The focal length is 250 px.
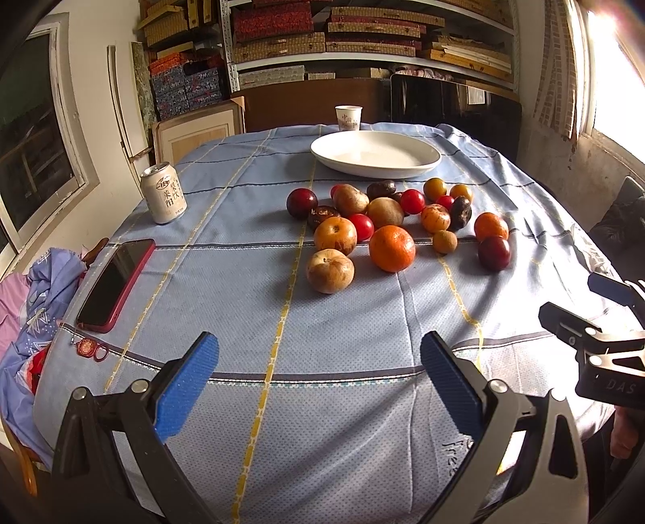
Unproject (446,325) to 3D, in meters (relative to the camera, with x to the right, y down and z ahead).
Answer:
(0.103, 0.049, 0.179)

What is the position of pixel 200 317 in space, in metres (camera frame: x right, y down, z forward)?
(-0.112, 0.048, 0.212)

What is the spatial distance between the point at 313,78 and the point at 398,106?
52.5 cm

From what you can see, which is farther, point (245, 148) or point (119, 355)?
point (245, 148)

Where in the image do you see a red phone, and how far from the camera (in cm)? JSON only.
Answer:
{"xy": [117, 277], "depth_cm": 24.9}

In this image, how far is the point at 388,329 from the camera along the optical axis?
18.3cm

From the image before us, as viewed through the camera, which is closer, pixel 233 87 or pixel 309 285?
pixel 309 285

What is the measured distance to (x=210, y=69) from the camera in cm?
108.6

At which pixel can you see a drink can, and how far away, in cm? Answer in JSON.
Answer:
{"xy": [163, 194], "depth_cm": 31.4}

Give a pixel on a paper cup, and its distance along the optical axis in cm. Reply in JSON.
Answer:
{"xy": [349, 117], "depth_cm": 56.9}

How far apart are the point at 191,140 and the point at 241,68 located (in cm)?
53.9

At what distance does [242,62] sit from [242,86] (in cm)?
16.7

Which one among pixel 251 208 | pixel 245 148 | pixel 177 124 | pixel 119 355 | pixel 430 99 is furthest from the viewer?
pixel 177 124

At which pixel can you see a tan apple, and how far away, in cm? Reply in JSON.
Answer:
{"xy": [331, 271], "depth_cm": 20.7}

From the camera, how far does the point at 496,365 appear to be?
14.0 cm

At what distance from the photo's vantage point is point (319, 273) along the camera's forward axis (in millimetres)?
209

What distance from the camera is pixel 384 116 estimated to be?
1245 millimetres

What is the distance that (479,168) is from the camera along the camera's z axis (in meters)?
0.417

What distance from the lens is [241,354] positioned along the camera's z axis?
0.178 metres

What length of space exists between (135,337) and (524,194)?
664 millimetres

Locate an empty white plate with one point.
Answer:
(427, 163)

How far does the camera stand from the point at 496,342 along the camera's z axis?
0.509 feet
